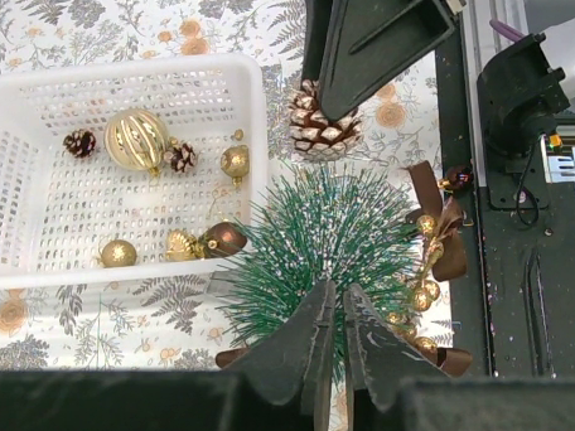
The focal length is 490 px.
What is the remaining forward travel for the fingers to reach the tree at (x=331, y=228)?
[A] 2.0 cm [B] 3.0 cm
[B]
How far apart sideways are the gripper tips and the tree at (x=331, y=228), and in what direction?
left 0.3 cm
